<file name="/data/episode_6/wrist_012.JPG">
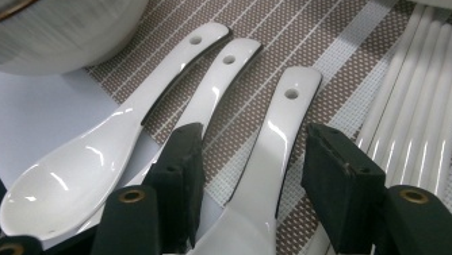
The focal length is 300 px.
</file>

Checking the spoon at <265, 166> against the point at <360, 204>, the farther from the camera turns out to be the spoon at <265, 166>.
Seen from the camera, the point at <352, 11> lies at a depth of 0.144 m.
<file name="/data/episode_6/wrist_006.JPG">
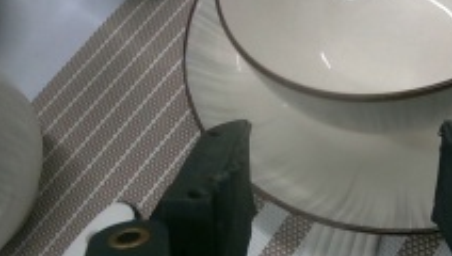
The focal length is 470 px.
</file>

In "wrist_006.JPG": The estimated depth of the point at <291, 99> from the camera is 0.142 m.
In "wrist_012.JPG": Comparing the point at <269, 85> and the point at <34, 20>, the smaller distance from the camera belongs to the point at <34, 20>.
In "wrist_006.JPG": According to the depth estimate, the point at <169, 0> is 0.273 m from the camera.
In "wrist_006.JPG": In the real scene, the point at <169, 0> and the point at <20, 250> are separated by 0.150 m, point to point.
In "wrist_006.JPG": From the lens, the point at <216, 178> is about 0.079 m away.
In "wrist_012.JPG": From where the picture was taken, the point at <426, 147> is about 0.111 m away.
